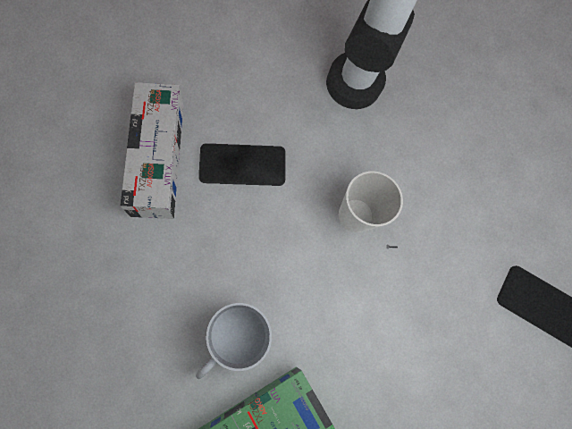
Going straight from the cup near column 370, row 202 to the mug near column 237, row 338 covers thirty-one centimetres.
The camera is separated from the point at column 570, row 304 by seventy-four centimetres.
The actual distance between the point at column 212, row 420 and the point at column 125, row 88 is close to fifty-six centimetres.
